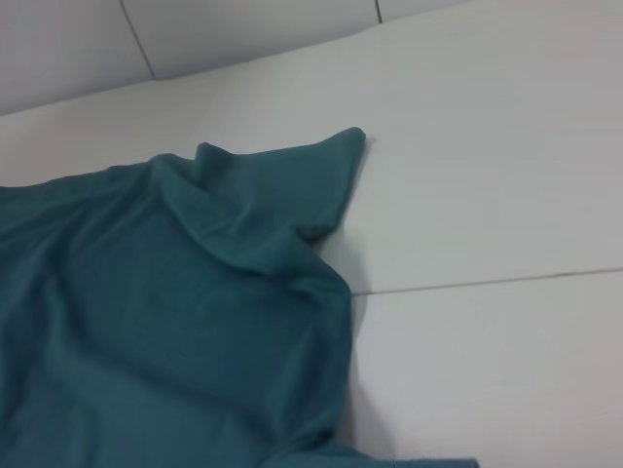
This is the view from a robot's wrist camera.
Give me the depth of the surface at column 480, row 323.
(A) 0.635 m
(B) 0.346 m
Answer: (B) 0.346 m
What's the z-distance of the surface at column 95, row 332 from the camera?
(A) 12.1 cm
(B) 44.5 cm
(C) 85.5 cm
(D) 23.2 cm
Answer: (B) 44.5 cm
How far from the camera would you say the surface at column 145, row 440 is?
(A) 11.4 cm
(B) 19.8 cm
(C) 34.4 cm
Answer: (C) 34.4 cm
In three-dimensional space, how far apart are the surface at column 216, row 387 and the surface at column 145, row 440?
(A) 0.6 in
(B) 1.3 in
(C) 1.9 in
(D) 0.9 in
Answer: (C) 1.9 in
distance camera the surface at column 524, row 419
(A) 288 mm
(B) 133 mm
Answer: (A) 288 mm
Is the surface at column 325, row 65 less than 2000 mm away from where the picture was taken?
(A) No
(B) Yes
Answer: (B) Yes
